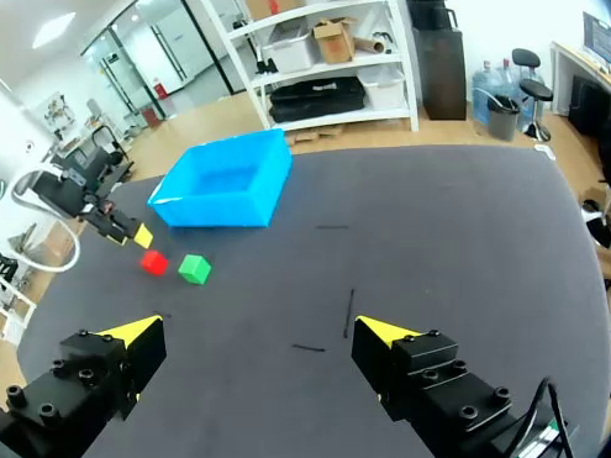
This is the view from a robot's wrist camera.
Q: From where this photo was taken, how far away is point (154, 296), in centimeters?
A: 35.5
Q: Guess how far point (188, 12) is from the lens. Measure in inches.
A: 95.2
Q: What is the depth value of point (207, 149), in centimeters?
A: 48.5
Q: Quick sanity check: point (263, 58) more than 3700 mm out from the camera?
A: nope
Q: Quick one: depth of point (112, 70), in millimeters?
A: 2991
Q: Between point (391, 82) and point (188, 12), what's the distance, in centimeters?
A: 309.0
